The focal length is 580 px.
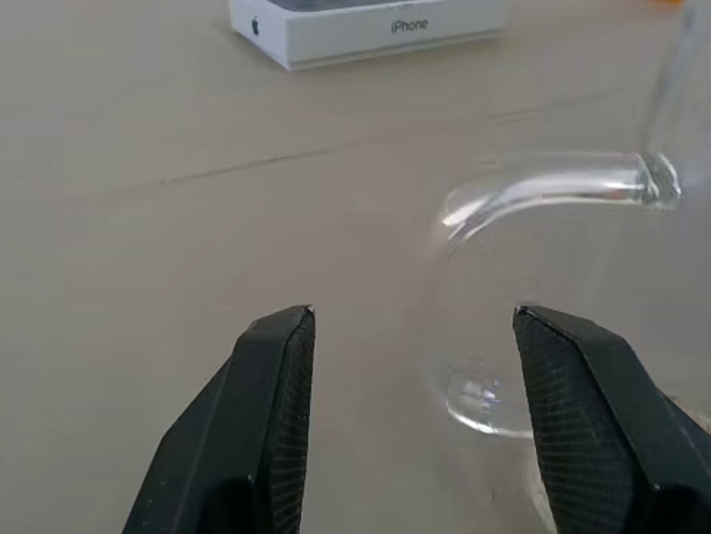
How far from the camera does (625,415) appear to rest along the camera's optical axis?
0.213ft

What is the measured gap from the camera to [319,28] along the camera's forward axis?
0.34 metres

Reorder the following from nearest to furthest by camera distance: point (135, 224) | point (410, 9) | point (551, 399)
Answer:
point (551, 399) < point (135, 224) < point (410, 9)

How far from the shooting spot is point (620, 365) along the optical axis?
0.238ft

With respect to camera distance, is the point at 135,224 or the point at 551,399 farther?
the point at 135,224

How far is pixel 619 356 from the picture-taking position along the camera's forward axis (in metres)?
0.07

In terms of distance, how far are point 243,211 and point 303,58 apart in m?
0.16

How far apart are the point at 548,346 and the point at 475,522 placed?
0.06 m

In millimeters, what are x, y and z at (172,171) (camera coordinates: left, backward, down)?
(77, -243, -40)

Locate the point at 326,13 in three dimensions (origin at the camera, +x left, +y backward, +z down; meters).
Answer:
(0.016, -0.335, -0.145)

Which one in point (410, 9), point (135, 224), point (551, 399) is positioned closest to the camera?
point (551, 399)

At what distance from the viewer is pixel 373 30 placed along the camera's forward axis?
0.35 m

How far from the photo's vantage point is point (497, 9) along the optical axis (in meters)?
0.40

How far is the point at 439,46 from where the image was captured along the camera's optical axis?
387 mm

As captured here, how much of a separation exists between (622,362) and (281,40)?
310 mm

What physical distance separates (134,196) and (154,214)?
0.052 ft

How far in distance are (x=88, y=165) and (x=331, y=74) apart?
15.2 cm

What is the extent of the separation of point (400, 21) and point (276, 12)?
77 millimetres

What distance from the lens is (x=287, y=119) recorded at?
28.7cm

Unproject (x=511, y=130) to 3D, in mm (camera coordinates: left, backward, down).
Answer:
(-77, -285, -67)

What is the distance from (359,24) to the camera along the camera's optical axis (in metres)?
0.35

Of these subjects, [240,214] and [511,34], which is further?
[511,34]
